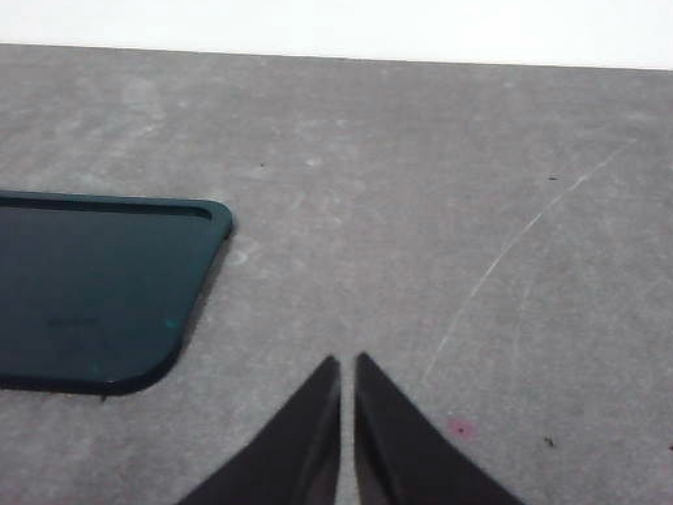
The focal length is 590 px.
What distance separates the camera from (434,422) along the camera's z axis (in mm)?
261

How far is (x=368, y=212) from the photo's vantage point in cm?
40.7

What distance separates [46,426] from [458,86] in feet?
1.664

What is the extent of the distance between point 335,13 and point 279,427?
0.631m

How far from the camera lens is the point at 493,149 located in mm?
493

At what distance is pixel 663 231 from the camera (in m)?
0.393

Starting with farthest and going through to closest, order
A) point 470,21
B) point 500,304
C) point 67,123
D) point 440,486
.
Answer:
point 470,21 > point 67,123 > point 500,304 > point 440,486

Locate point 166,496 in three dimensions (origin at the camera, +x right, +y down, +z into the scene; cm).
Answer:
(-6.5, 9.3, 23.0)

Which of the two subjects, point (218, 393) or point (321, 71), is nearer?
point (218, 393)

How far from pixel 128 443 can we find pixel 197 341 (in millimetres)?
63

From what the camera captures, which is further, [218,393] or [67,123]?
[67,123]

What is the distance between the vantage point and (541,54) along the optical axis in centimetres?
66.0

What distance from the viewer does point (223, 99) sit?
0.570m

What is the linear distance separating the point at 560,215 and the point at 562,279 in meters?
0.076

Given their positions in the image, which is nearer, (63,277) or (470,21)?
(63,277)

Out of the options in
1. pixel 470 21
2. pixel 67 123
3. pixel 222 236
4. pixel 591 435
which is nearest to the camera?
pixel 591 435

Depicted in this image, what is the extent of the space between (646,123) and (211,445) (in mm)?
493

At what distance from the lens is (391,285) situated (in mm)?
340

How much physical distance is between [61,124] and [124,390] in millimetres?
330

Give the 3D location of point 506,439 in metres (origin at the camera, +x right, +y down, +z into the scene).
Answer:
(0.073, 0.080, 0.255)

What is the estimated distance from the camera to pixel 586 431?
10.19 inches

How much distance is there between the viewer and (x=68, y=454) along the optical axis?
0.245m

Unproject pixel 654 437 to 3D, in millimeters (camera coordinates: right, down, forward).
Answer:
(137, 80, 257)
